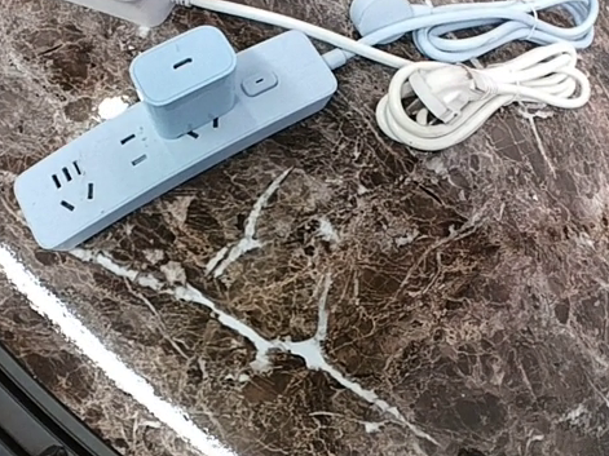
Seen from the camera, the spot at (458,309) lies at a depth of 9.9 in.
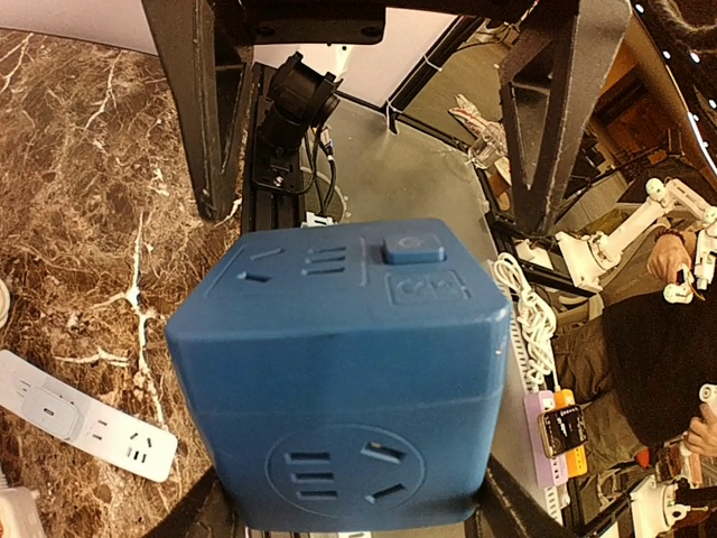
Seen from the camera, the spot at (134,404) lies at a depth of 11.4 in.
